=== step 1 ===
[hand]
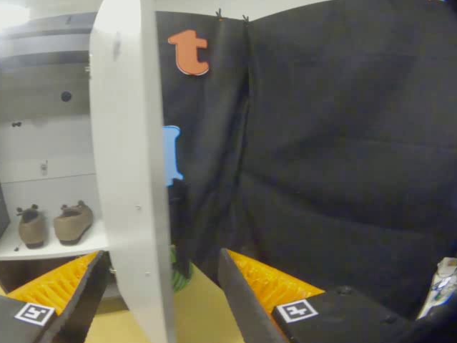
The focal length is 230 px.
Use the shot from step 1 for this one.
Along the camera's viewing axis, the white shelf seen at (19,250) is 38 centimetres out.
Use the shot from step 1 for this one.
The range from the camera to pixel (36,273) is 52 centimetres.
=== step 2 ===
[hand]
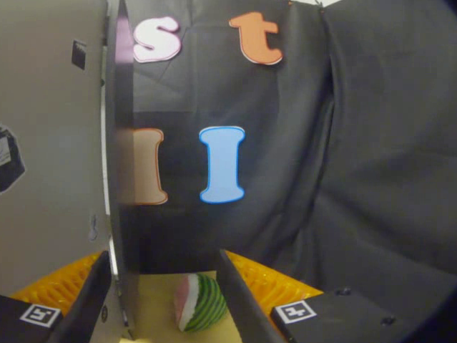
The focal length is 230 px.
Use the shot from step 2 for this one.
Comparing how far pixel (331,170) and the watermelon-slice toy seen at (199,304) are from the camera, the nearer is the watermelon-slice toy seen at (199,304).
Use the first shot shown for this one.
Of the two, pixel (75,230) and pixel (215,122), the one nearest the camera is pixel (75,230).
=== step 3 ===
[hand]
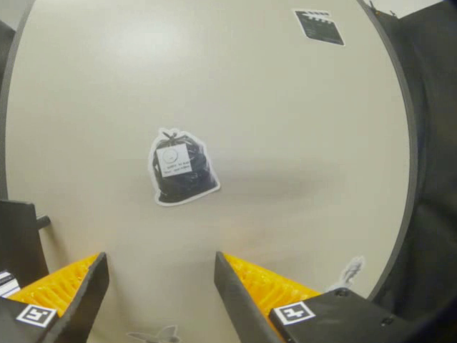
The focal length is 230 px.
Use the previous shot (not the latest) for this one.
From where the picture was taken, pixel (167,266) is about 93 centimetres away.
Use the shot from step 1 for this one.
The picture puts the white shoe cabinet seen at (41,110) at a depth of 57 centimetres.
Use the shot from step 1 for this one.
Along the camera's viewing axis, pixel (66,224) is 48 centimetres out.
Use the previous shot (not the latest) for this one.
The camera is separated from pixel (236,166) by 87 centimetres.
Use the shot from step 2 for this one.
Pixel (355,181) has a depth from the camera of 75 centimetres.
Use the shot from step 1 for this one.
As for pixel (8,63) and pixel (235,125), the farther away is pixel (235,125).
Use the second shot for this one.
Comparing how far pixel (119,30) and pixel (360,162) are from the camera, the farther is pixel (360,162).
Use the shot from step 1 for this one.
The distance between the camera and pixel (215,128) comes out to 109 centimetres.
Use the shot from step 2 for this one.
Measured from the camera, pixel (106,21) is 29 centimetres away.
